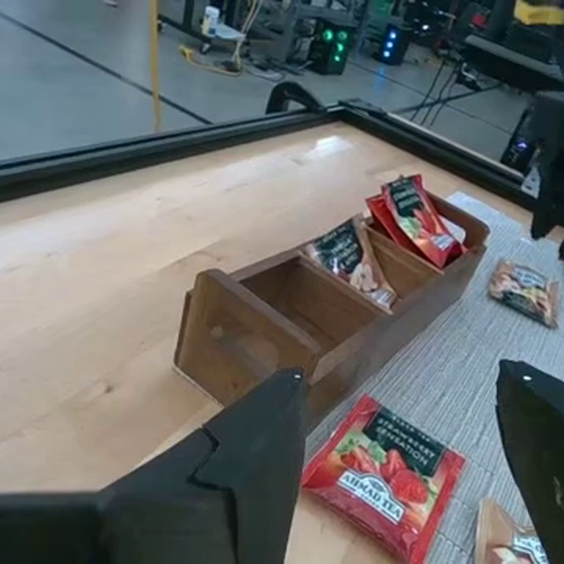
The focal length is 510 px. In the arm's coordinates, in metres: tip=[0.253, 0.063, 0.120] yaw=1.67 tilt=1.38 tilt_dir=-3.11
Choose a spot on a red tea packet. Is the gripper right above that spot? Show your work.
Red tea packet: at (383, 472)
Where the gripper would land: below the image
Offset right in the image ≈ 0.050 m
Offset up in the image ≈ 0.084 m
Image right, in the arm's axes = (cos(yaw), sin(yaw)) = (cos(1.67), sin(1.67)) = (-0.099, 0.995)
Image up, in the arm's axes = (-sin(yaw), cos(yaw)) = (-0.995, -0.099)
Move = offset right × image right + offset up × image up = 0.050 × (-0.099, 0.995) + 0.084 × (-0.995, -0.099) = (-0.089, 0.041) m
Goal = tip + move = (0.253, 0.063) + (-0.089, 0.041) = (0.164, 0.104) m
Length of the move = √((-0.089)² + 0.041²) = 0.098 m
Lined up (within 0.02 m)? 0.098 ≥ 0.02, so no
